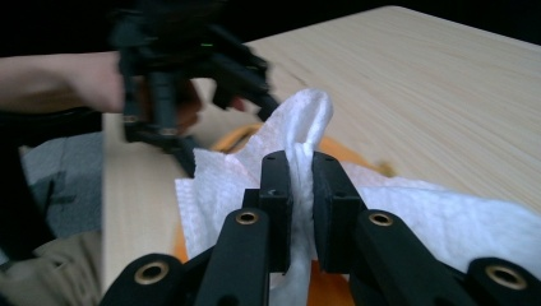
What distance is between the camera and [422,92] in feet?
1.117

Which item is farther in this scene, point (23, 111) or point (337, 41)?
point (337, 41)

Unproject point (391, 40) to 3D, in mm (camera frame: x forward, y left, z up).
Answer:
(465, -204, 190)

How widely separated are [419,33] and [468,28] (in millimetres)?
85

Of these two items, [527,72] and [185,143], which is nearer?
[185,143]

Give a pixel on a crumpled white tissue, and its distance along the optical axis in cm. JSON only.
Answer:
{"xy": [306, 117], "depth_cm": 13.5}

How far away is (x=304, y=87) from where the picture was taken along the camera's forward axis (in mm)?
377

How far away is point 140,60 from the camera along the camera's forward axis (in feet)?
0.586

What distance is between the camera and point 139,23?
0.177 m

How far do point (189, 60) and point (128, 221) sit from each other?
149mm

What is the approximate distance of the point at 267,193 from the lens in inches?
2.91

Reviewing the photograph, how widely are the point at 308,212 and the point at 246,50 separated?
0.154 meters

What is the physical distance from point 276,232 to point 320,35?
506 mm

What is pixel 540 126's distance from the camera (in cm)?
27.6

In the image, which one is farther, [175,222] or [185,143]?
[175,222]

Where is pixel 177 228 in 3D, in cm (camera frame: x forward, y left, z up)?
(22.9, 7.6, -6.3)

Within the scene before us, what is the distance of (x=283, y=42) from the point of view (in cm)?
50.1

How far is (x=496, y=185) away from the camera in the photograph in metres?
0.228
